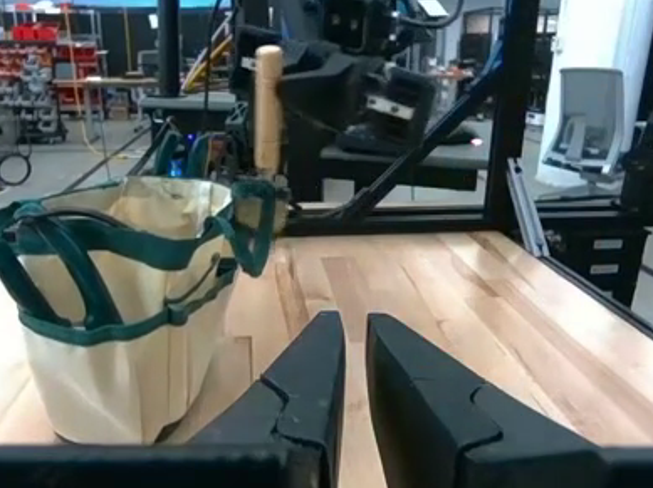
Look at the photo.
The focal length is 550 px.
Q: Going 6.9cm along the direction the fingers point: short of the bag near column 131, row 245 still? Return a boolean.
A: True
Q: In which direction and by how much should the end effector translate sideways to align with the bag, in centimetres? Roughly is fine.
A: Probably 10cm to the left.
